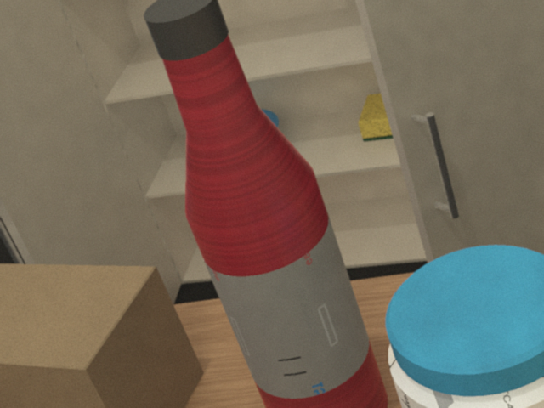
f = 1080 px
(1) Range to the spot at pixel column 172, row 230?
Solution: 79.6 inches
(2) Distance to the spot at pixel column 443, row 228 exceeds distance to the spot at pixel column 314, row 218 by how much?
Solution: 38.7 inches
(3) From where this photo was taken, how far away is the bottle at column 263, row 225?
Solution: 17.8 inches
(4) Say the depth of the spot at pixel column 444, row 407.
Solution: 15.5 inches
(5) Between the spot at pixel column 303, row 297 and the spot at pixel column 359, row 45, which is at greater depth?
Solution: the spot at pixel column 359, row 45
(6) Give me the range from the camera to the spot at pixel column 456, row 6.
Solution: 53.4 inches
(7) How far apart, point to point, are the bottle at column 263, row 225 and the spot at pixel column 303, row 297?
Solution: 1.7 inches
